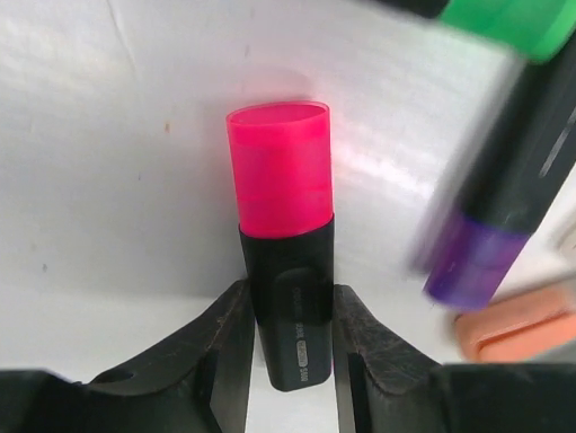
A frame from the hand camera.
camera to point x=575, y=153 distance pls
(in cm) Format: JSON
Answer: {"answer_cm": 12.2}
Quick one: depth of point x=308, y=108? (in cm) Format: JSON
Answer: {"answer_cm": 11.2}
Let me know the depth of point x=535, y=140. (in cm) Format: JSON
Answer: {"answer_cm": 11.9}
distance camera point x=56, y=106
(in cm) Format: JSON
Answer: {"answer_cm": 11.2}
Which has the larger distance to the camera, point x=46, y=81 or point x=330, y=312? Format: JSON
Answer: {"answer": "point x=330, y=312"}
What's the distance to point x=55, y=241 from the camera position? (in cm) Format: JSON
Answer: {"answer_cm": 13.1}
